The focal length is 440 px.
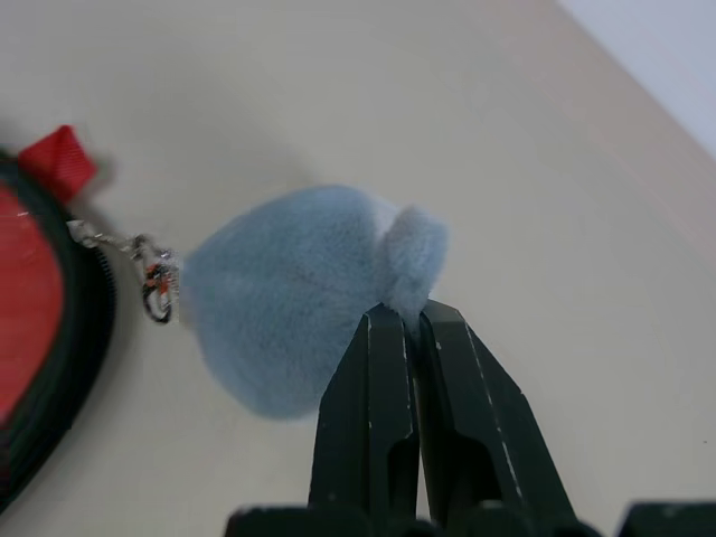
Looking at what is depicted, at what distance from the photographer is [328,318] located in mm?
111

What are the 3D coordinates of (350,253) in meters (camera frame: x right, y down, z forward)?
(0.000, -0.004, 0.119)

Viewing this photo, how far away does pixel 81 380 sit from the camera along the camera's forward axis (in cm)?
16.1

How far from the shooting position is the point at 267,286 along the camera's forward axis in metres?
0.12

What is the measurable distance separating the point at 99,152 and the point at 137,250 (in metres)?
0.05

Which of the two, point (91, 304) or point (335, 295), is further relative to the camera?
point (91, 304)

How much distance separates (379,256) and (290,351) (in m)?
0.04

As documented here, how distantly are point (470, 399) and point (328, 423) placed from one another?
0.02 meters

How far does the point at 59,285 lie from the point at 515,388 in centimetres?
16.8

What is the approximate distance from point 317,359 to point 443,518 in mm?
51

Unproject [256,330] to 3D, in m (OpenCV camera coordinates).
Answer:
(-0.026, 0.017, 0.121)

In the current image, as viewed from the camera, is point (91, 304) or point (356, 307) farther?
point (91, 304)

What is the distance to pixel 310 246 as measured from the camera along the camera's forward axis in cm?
11.9

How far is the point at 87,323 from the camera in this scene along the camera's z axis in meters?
0.17

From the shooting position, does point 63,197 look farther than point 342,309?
Yes

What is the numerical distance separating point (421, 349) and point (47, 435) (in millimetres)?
143

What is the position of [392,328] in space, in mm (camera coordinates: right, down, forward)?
(7, 11, 81)

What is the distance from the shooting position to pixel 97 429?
0.536 feet

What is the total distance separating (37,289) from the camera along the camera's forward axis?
0.537ft

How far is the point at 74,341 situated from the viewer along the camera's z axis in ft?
0.53

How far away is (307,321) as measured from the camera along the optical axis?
0.368ft
